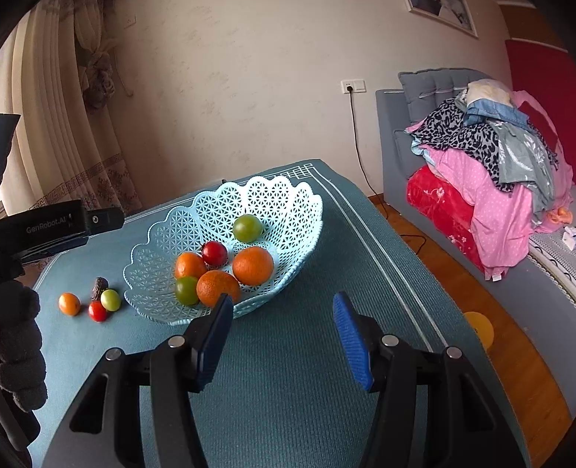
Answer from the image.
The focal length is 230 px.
Q1. I need the actual distance from the surface at column 125, row 201 to the surface at column 248, row 219, not the on-screen one.
A1. 52.4 in

Q2. I need to know: is the surface at column 323, row 126 nearer the camera than the surface at column 248, row 219 is?
A2. nope

Q3. i need the depth for the surface at column 125, row 201
A3. 45.2 in

Q4. How far is the surface at column 392, row 98 from where the picture was taken?
A4. 47.7 in

